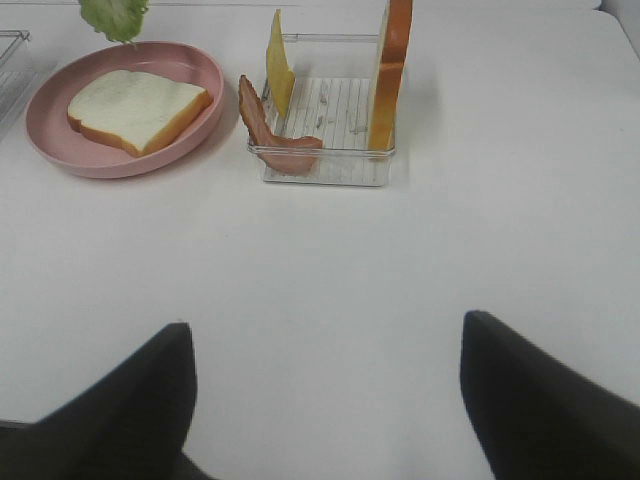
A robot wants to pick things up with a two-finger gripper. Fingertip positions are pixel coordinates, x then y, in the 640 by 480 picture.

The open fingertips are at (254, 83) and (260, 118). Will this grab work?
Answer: No

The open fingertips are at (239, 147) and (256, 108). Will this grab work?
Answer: No

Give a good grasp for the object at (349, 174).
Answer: [[224, 105], [278, 111]]

